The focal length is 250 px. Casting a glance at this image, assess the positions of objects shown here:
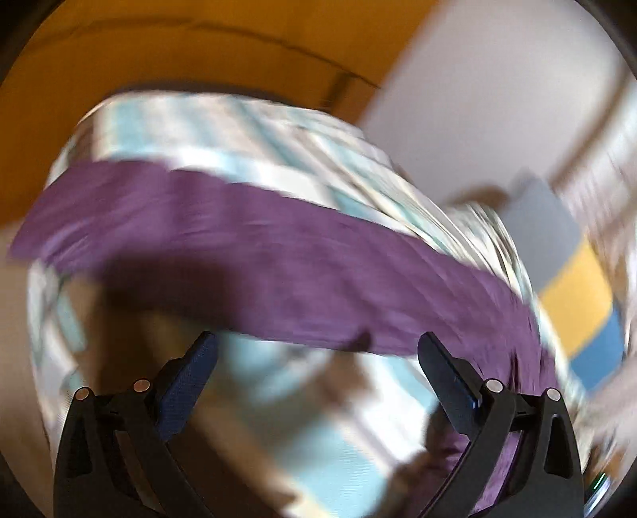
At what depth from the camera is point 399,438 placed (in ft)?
0.393

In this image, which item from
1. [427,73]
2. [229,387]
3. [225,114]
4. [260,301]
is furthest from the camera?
[427,73]

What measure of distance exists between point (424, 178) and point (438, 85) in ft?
1.803

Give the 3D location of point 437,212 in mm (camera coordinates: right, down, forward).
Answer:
(215, -96, 402)

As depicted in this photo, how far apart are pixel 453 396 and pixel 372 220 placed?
220 mm

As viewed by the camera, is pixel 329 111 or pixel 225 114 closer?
pixel 225 114

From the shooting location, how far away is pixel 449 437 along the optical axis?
13.1 centimetres

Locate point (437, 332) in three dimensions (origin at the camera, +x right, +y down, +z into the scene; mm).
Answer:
(89, 50, 166)

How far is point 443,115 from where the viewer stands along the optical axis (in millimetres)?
985

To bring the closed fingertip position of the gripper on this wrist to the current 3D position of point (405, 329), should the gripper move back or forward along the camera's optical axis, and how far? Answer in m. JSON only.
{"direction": "forward", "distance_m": 0.024}

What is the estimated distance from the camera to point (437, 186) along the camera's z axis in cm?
114.8

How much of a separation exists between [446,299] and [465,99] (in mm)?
1262

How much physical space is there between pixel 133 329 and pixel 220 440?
6.7 centimetres

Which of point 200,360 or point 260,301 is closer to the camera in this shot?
point 200,360

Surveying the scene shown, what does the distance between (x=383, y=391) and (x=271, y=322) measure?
0.082 m

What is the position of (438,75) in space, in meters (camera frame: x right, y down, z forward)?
(0.635, -1.012, 0.897)

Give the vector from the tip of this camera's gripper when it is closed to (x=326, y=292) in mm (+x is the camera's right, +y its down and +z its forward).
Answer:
(5, -19, 18)

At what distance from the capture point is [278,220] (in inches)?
6.92

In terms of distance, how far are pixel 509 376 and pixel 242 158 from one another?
1.244 feet

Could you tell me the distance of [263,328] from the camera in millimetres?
124

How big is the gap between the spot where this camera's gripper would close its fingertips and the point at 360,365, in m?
0.039

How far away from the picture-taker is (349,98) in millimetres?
1059

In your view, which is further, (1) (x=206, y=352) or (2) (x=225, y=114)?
(2) (x=225, y=114)

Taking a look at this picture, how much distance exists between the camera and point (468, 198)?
1.048 meters

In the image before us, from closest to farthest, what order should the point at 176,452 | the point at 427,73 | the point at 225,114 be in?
the point at 176,452 < the point at 225,114 < the point at 427,73

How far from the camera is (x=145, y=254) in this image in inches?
4.49

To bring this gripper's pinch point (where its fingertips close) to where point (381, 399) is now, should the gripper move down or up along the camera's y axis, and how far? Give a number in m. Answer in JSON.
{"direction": "down", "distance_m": 0.047}
